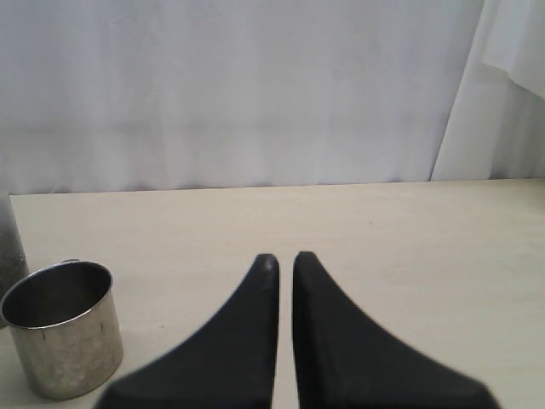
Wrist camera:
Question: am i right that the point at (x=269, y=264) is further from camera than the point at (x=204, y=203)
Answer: no

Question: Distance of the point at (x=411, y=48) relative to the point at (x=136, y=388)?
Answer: ~662 millimetres

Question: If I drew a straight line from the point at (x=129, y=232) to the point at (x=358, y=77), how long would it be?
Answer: ~407 millimetres

